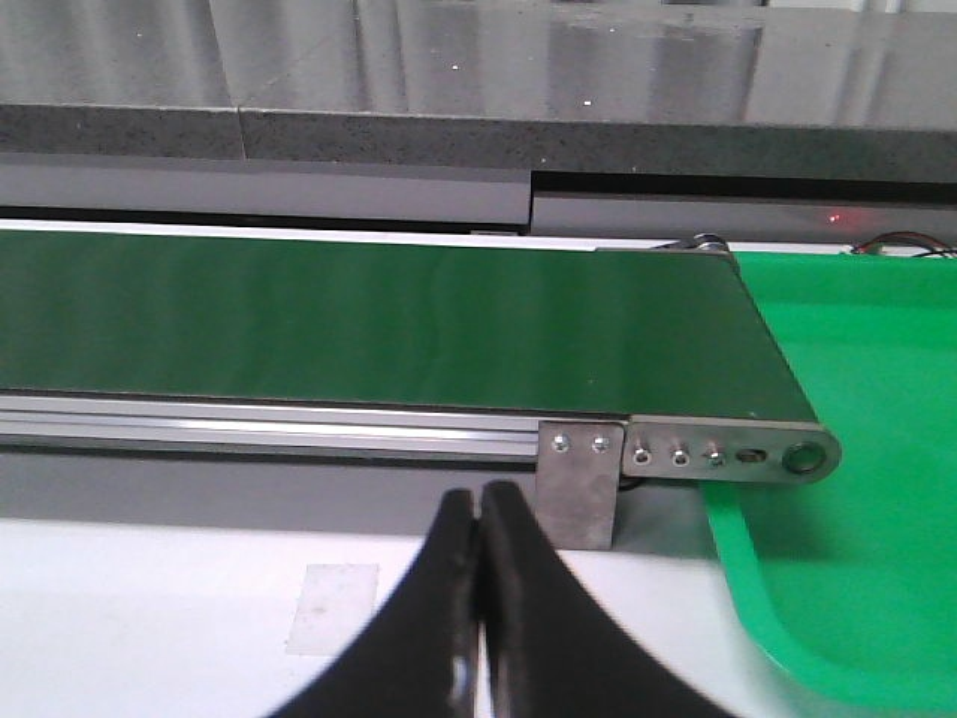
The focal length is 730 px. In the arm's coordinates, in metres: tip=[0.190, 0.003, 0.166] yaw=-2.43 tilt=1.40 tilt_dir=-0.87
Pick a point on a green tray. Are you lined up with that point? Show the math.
Green tray: pixel (842, 561)
Where the gripper would land, going straight down: below the image
Error right in the image ≈ 0.158 m
Error up in the image ≈ 0.140 m
Image right, in the arm's axes = (cos(yaw), sin(yaw)) = (cos(-2.43), sin(-2.43)) = (-0.757, -0.653)
Image up, in the arm's axes = (-sin(yaw), cos(yaw)) = (0.653, -0.757)
Move = error right × image right + error up × image up = 0.158 × (-0.757, -0.653) + 0.140 × (0.653, -0.757) = (-0.028, -0.209) m
New position = tip + move = (0.190, 0.003) + (-0.028, -0.209) = (0.162, -0.206) m
Length of the move = √((-0.028)² + (-0.209)²) = 0.211 m
Lined up (within 0.02 m)? 0.211 ≥ 0.02, so no
